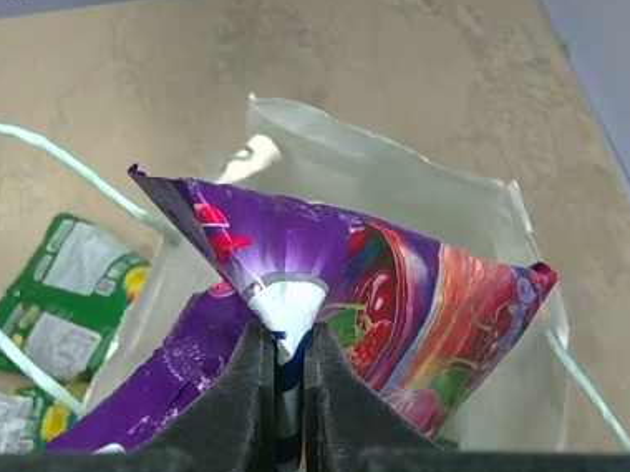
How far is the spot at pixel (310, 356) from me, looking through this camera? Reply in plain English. Measured from the camera, the spot at pixel (310, 356) is 11.8 cm away.
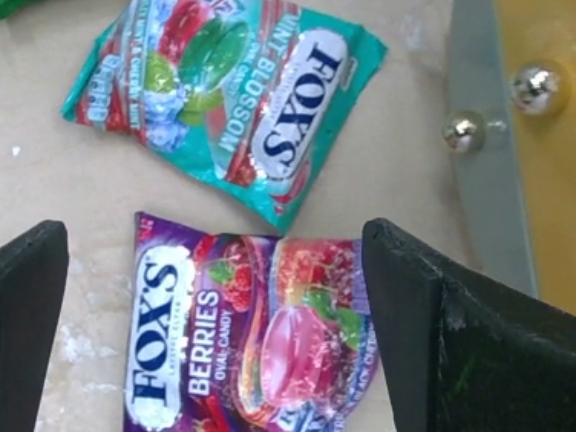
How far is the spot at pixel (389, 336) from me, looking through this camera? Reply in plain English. Measured from the camera, the spot at pixel (389, 336) is 13.2 cm away.
